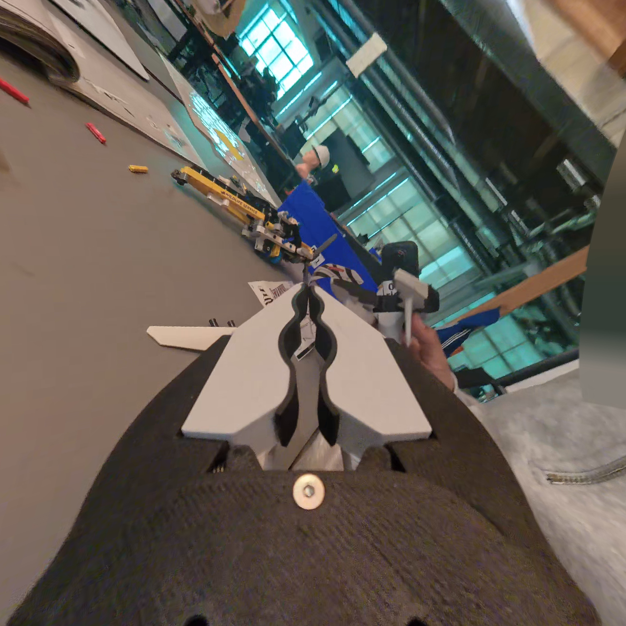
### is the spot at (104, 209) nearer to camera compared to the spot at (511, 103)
yes

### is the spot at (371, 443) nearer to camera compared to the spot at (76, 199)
yes

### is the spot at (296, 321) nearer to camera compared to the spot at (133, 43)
yes

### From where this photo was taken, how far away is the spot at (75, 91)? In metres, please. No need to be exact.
0.22 metres

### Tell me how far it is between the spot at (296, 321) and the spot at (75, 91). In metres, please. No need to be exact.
0.29 metres

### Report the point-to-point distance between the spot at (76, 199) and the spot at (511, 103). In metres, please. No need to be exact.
4.54 metres

